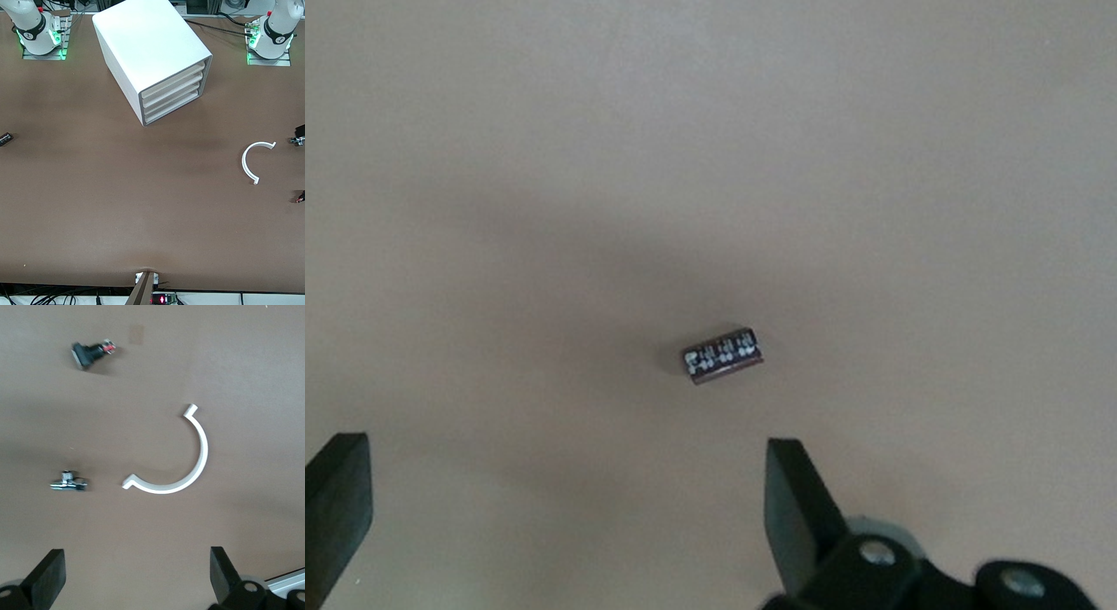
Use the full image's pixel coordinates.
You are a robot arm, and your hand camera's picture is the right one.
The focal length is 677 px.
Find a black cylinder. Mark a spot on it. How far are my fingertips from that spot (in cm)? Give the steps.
Where the fingertips would meet: pixel (574, 455), depth ≈ 16.4 cm
Black cylinder: pixel (721, 358), depth ≈ 56.0 cm
Ahead = object depth - fingertip depth = 56.0 - 16.4 = 39.6 cm
Right of the fingertips ≈ 9.5 cm
Down from the fingertips ≈ 6.3 cm
Distance = √(ahead² + right² + down²) = √(39.6² + 9.5² + 6.3²) = 41.2 cm
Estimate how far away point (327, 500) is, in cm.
12.7
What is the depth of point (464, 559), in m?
0.620
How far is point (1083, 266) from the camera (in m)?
0.560
